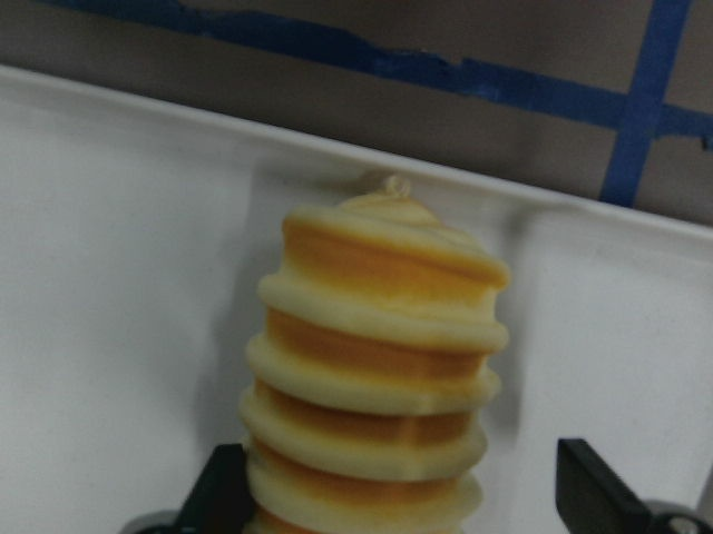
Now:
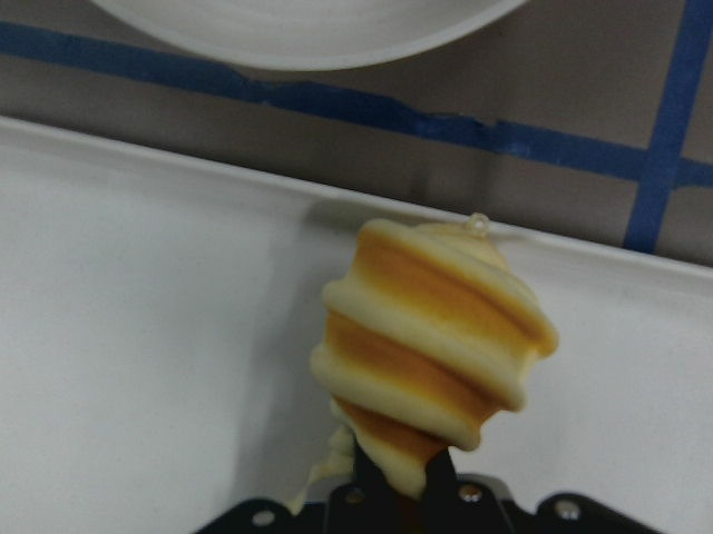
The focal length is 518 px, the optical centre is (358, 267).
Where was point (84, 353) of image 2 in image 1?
[6, 314]
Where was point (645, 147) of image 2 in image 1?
[625, 91]
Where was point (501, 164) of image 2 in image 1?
[468, 107]
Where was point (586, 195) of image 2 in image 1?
[560, 143]
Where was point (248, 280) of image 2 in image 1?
[188, 235]
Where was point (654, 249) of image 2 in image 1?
[633, 203]
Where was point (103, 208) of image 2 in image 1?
[24, 152]
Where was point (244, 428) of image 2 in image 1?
[184, 399]
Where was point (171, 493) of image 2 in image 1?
[104, 469]
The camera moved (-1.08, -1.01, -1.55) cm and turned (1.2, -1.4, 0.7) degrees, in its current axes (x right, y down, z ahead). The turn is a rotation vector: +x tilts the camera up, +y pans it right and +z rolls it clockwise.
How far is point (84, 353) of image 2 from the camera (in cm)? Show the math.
Match in image 1: (6, 314)
Lens distortion: small
Without the rotation = (6, 314) rotated by (-1.2, 1.4, -0.7) degrees = (24, 328)
Shift in x = 24 - 84 = -60 px
Pixels from centre = 24 - 358 = -334 px
Depth = (focal length × move right - pixels from centre × move ahead) / shift = (518 × (-1.08) - (-334) × (-1.55)) / (-60) = (-559.44 - 517.7) / (-60) = -1077.14 / (-60) = 18.0 cm
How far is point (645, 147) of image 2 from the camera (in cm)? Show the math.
Match in image 1: (625, 91)
Lens distortion: small
Without the rotation = (625, 91) rotated by (-1.2, 1.4, -0.7) degrees = (637, 97)
Shift in y = 97 - 147 = -50 px
Pixels from centre = 97 - 267 = -170 px
Depth = (focal length × move down - pixels from centre × move ahead) / shift = (518 × (-1.01) - (-170) × (-1.55)) / (-50) = (-523.18 - 263.5) / (-50) = -786.68 / (-50) = 15.7 cm
